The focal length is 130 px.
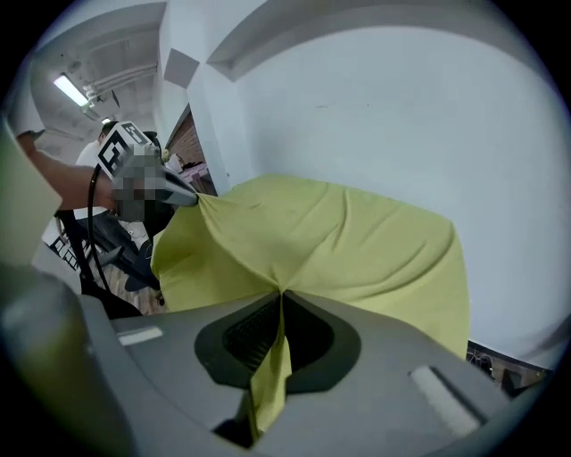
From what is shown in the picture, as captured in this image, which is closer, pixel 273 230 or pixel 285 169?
pixel 273 230

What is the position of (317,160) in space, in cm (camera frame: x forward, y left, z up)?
(56.2, -14.0, 29.7)

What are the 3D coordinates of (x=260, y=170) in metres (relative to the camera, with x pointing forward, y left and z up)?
(0.878, 0.177, 0.387)

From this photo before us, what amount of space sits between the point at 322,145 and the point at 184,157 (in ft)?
10.40

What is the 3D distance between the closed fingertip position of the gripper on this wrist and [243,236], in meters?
0.22

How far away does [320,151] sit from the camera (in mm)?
526

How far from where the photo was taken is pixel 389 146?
340mm

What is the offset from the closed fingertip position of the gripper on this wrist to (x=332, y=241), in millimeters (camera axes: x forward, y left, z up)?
(171, -106, 21)

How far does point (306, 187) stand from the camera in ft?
1.57

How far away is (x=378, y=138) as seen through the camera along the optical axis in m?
0.35

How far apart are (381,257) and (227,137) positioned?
37.77 inches

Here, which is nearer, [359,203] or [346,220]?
[346,220]

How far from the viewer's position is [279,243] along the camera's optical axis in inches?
11.59

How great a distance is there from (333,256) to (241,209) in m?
0.30

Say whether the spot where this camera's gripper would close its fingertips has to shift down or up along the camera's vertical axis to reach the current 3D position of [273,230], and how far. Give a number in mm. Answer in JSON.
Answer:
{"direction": "up", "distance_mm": 42}

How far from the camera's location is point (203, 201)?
0.22 meters

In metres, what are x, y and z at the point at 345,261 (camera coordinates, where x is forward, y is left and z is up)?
(0.238, -0.113, -0.066)

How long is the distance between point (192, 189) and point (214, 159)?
0.81 meters

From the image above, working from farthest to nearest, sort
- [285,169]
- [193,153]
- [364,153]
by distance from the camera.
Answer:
[193,153]
[285,169]
[364,153]

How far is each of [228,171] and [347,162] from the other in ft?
2.38

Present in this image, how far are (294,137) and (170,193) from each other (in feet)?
1.89

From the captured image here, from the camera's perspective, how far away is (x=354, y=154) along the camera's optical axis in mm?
439

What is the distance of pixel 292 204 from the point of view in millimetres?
402

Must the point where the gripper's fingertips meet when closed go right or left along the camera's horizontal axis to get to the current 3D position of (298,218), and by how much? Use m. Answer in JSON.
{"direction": "right", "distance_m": 0.040}

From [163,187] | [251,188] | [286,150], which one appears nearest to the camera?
[163,187]

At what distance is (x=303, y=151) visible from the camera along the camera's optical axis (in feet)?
1.91

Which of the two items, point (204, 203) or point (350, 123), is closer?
point (204, 203)
